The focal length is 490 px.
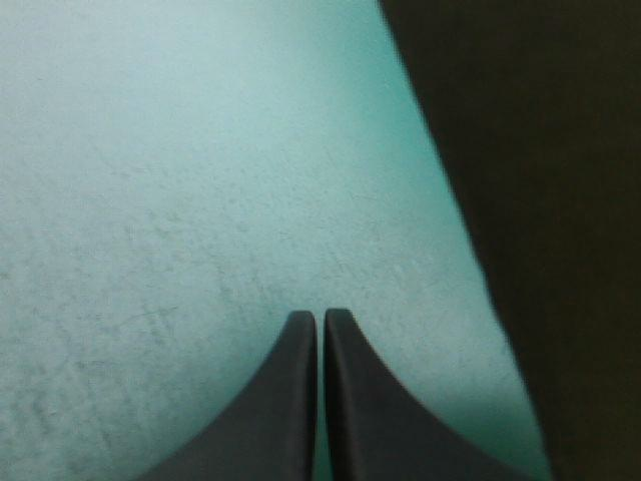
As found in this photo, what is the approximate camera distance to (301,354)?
0.307 feet

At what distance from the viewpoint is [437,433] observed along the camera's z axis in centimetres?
6.9

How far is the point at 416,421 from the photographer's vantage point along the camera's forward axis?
0.236 ft

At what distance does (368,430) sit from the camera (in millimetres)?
69

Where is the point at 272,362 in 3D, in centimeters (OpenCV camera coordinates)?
(-0.8, 2.7, 9.1)

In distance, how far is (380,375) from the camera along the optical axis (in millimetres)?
86

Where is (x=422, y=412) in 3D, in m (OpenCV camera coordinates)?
(0.016, 0.030, 0.075)

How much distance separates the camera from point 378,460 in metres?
0.061

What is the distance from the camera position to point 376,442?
0.066 meters

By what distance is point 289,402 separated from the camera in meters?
0.078

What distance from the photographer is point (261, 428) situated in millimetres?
70
